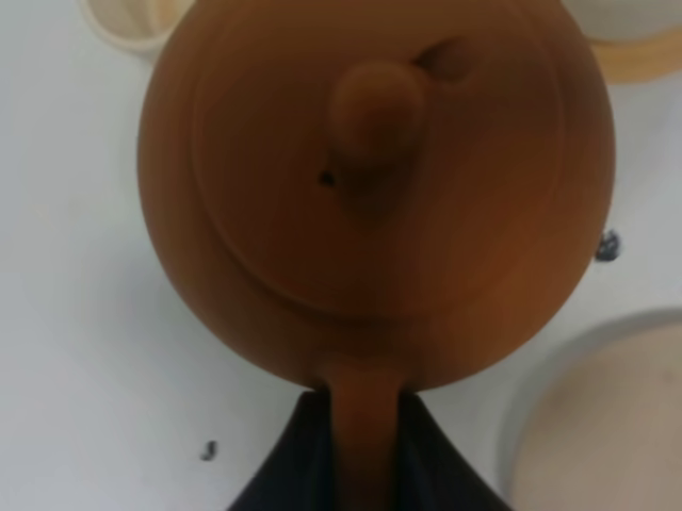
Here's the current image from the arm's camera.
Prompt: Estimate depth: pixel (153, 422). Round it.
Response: Looks like 29 centimetres.

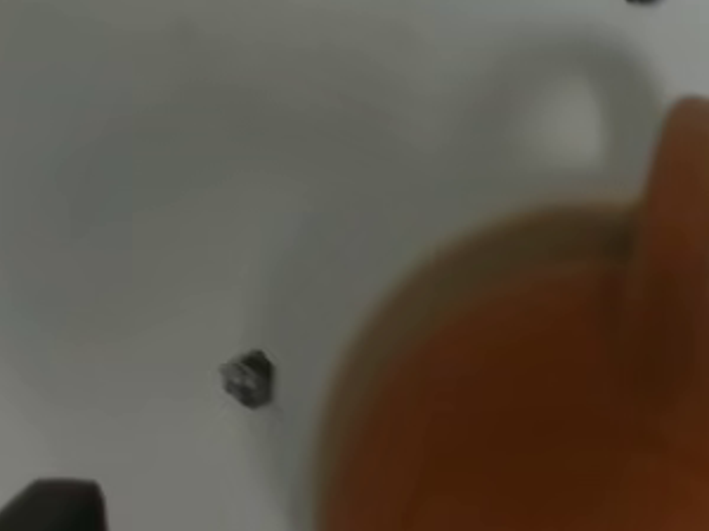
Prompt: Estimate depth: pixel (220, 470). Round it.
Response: Looks like 28 centimetres.

